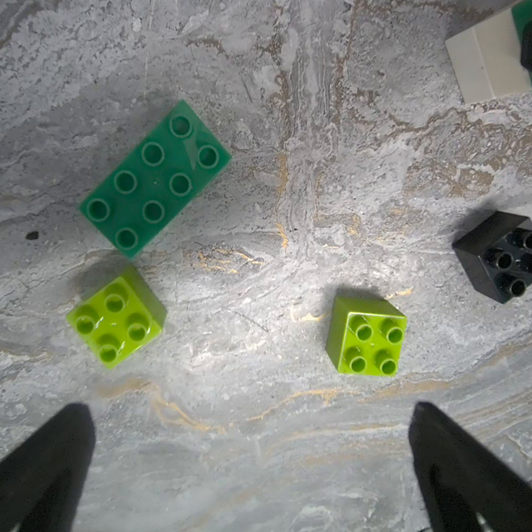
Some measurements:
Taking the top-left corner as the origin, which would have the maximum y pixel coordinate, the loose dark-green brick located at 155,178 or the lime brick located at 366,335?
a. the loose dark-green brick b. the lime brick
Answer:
b
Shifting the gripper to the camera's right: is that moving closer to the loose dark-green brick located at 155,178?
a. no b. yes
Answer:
a
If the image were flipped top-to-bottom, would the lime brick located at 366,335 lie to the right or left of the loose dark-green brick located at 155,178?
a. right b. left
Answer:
a
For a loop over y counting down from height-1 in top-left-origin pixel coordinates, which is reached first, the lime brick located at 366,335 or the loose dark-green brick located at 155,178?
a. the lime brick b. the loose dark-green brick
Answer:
a
